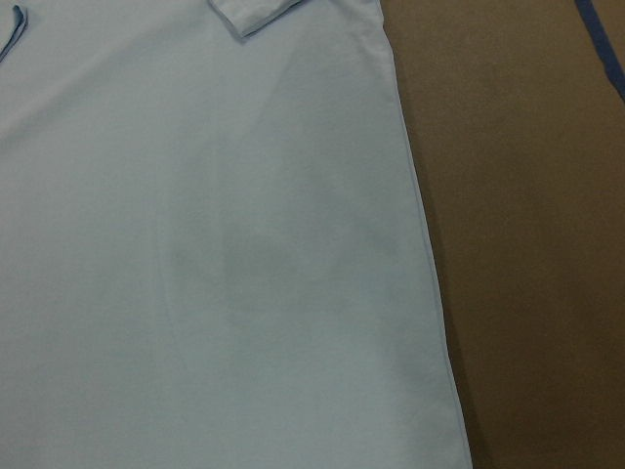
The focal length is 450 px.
Q1. distance camera the spot at (94,196)
A. 14.8 inches
B. 4.8 inches
C. 26.0 inches
D. 8.4 inches
A1. A. 14.8 inches

Q2. distance camera the spot at (121,403)
A. 23.9 inches
B. 6.4 inches
C. 12.4 inches
D. 3.3 inches
A2. C. 12.4 inches

Q3. distance camera the spot at (113,444)
A. 19.3 inches
B. 12.1 inches
A3. B. 12.1 inches

Q4. distance camera the spot at (6,114)
A. 8.6 inches
B. 17.0 inches
A4. B. 17.0 inches

Q5. distance camera the spot at (427,277)
A. 5.1 inches
B. 7.5 inches
C. 11.2 inches
A5. C. 11.2 inches

Q6. distance camera the spot at (316,259)
A. 12.1 inches
B. 7.8 inches
A6. A. 12.1 inches

